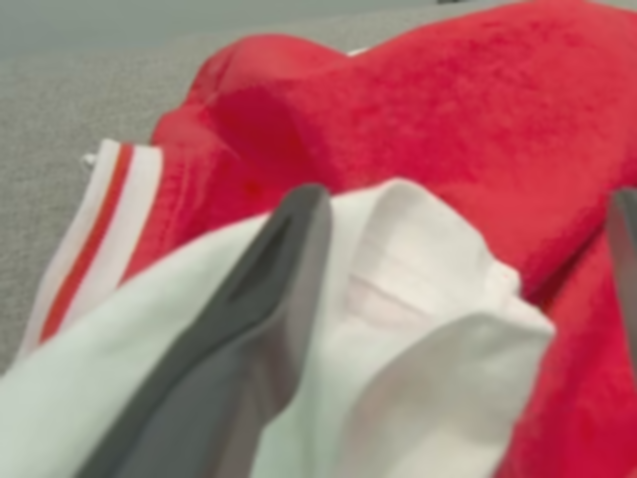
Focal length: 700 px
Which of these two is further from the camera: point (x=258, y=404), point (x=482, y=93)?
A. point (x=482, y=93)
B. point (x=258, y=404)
A
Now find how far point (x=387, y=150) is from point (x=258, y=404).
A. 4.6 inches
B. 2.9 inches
A
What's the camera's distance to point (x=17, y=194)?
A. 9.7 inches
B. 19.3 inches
A
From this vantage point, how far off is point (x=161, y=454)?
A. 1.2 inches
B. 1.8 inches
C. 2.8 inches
C
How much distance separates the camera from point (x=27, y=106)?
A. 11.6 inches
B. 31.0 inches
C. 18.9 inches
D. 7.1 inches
A
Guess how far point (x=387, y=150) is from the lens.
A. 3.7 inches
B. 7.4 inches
B
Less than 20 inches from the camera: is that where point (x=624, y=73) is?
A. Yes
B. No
A
